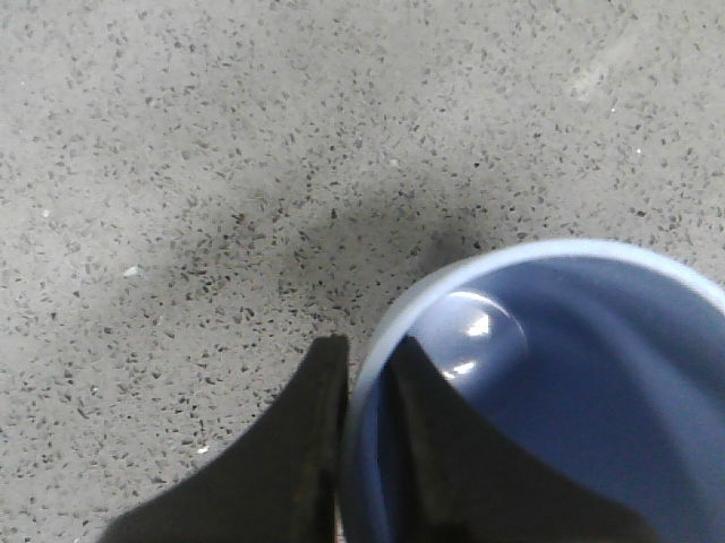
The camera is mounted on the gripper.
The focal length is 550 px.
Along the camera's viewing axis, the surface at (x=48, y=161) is 7.7 inches out.
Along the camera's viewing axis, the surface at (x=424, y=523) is 2.7 inches out.
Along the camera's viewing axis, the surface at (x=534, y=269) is 5.8 inches out.
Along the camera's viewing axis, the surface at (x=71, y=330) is 7.6 inches out.
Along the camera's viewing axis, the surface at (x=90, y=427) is 7.5 inches out.
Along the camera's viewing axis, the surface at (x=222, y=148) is 7.8 inches out.
